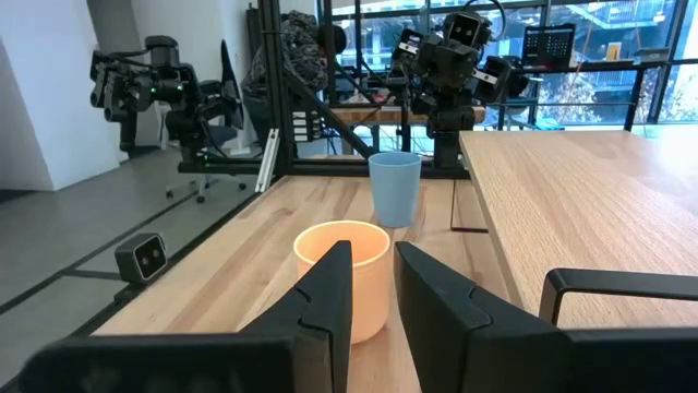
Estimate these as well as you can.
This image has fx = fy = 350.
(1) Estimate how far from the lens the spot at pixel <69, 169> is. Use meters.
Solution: 3.43 m.
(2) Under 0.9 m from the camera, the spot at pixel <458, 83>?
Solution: Yep.
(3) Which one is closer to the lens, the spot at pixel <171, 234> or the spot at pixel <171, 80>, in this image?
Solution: The spot at pixel <171, 80>.
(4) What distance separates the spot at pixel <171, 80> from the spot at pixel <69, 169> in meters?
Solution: 3.51 m.
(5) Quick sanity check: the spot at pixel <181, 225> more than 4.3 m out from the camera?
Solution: Nope.
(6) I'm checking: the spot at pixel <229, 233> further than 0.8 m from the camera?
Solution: Nope.
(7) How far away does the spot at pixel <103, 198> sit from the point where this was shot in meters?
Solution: 3.19 m.
